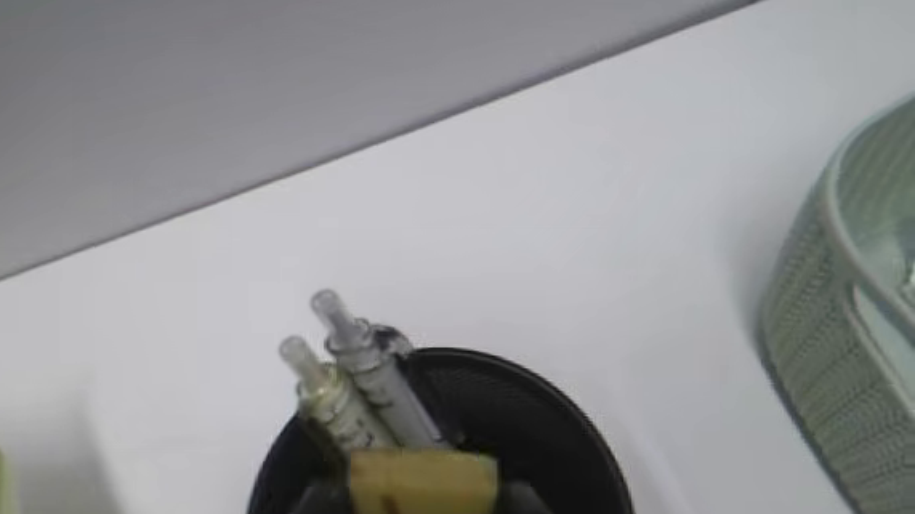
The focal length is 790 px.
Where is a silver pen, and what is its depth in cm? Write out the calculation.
Position in the image: (354, 346)
Endpoints: (360, 387), (396, 359)
Span in pixels = √((396 - 360)² + (387 - 359)²) = 46 px
True span ≈ 1.0 cm
Depth = focal length × true span / span in pixels = 790 × 1.0 / 46 = 17.2 cm
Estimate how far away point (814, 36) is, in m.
0.339
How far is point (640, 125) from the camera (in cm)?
32.5
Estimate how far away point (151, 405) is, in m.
0.289
